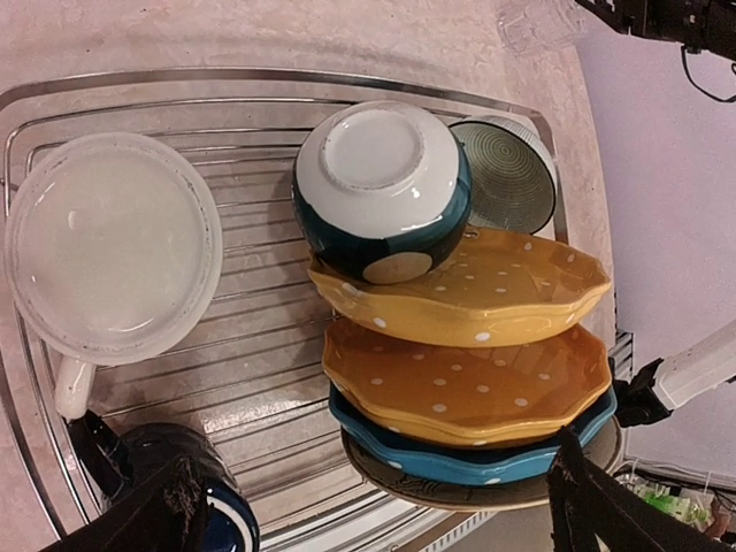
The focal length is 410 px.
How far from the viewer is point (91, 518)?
0.690 feet

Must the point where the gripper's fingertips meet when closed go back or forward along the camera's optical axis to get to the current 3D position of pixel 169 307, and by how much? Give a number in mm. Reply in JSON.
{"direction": "forward", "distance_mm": 65}

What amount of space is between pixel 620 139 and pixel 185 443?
2.646 ft

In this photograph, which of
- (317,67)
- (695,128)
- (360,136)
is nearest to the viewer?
(360,136)

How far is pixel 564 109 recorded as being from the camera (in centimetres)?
55.1

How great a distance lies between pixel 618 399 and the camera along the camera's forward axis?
0.496m

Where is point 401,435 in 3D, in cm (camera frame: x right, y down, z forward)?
(1.7, 8.2, 19.9)

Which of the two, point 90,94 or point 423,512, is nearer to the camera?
point 90,94

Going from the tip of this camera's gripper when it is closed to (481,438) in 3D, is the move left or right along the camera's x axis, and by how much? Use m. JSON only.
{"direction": "right", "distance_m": 0.052}

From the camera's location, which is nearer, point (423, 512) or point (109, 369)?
point (109, 369)

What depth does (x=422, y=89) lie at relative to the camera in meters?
0.385

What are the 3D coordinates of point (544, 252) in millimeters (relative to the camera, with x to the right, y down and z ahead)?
(136, -19, 295)

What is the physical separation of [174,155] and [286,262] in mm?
154

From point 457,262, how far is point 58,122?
0.304 m

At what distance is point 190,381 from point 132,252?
14.4cm

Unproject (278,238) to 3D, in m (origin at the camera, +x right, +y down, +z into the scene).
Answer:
(-0.068, -0.029, 0.302)

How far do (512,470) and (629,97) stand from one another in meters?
0.737

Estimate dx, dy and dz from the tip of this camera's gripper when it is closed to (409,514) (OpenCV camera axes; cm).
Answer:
(4.1, 19.5, 27.6)

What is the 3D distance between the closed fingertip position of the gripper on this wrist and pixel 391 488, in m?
0.120

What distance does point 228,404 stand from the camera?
27.8cm

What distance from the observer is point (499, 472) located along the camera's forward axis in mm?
172

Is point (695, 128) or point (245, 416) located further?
point (695, 128)

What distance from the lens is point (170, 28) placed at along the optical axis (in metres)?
0.248

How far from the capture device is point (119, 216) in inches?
5.73

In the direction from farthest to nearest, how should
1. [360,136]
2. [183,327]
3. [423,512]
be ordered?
[423,512] > [360,136] > [183,327]

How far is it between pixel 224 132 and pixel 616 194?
2.313 feet

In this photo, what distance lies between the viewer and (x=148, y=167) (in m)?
0.152
